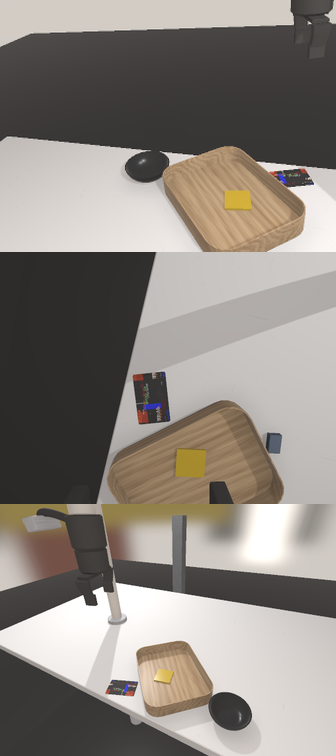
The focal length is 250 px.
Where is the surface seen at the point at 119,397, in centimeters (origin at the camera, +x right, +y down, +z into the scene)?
(-23.9, 9.8, 126.7)

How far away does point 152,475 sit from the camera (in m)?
0.445

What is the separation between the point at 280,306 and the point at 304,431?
0.216m

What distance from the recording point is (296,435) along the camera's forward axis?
17.32 inches

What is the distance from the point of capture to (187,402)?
0.428 m

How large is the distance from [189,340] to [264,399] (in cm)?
16.1

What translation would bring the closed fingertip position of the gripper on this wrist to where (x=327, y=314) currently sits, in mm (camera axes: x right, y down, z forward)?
(265, -172, 261)

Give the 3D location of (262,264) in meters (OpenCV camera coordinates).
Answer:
(0.146, -0.175, 0.394)

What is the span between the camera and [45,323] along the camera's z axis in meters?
1.204

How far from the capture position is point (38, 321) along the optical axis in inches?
47.31

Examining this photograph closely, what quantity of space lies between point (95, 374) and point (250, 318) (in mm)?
973

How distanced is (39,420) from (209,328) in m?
1.161

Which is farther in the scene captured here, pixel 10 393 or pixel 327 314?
pixel 10 393

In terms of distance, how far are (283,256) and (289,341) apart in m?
0.130

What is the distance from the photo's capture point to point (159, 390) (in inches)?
16.66

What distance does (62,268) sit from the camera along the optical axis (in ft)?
3.824

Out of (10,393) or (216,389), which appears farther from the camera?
(10,393)

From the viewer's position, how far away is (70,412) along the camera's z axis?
4.186 ft

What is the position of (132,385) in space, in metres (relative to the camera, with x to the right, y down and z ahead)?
(-0.058, 0.013, 0.422)

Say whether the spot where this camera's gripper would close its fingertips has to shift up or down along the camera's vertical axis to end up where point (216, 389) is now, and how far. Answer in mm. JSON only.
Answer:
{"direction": "up", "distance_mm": 51}

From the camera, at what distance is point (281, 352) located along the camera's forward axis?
16.39 inches

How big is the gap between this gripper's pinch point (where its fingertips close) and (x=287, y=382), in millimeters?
353

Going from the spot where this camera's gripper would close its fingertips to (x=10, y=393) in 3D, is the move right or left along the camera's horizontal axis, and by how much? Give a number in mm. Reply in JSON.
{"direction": "left", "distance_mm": 767}

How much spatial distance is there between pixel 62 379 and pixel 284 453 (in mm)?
1086
